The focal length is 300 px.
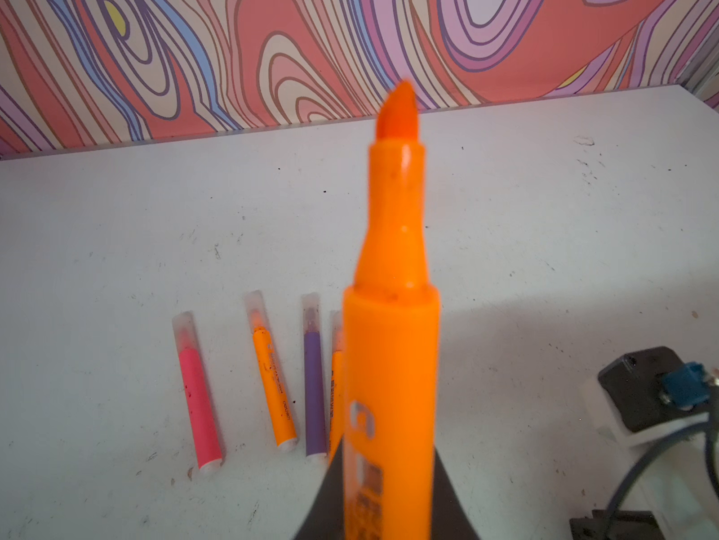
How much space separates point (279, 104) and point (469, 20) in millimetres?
308

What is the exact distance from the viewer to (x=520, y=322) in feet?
0.95

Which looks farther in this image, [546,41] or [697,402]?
[546,41]

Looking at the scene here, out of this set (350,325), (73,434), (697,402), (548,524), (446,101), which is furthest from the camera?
(446,101)

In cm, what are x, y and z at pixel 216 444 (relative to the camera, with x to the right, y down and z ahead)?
(-11.0, 12.7, 24.8)

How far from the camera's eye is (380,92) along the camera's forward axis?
49.0 cm

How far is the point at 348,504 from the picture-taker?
6.2 centimetres

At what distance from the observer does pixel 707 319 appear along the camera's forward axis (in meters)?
0.28

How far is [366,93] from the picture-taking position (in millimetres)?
487

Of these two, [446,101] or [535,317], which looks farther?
[446,101]

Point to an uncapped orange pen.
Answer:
(390,327)

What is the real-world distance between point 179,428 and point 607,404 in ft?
1.00

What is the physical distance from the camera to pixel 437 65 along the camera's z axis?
0.47 meters

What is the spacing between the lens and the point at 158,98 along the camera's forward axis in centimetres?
45.5

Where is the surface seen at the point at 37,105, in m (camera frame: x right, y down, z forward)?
(-0.434, -0.209, 0.444)

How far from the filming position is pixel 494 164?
411 mm

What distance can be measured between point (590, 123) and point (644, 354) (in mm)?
459

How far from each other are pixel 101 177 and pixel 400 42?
0.45m
